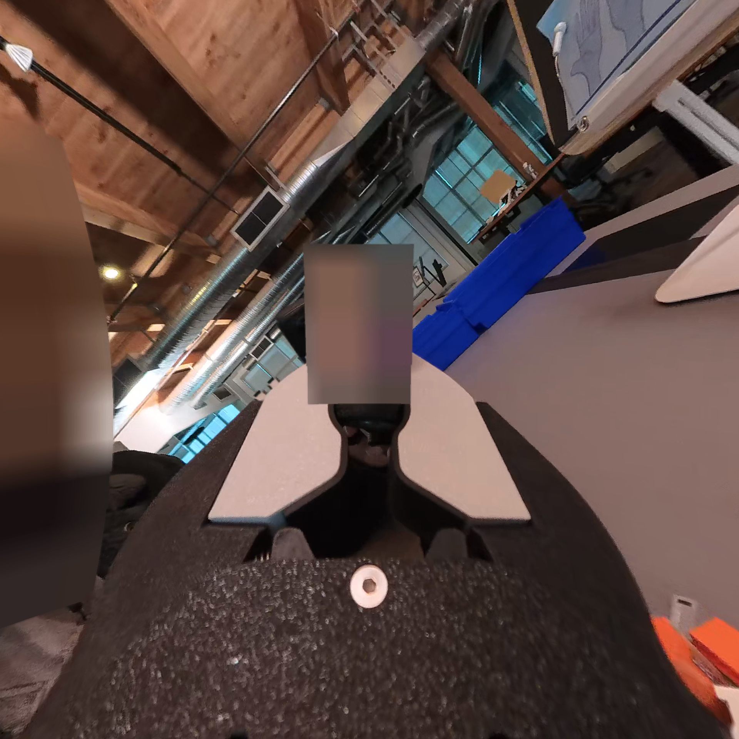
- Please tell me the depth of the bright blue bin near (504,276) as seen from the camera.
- It's about 656 mm away.
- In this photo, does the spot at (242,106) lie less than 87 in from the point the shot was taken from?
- no
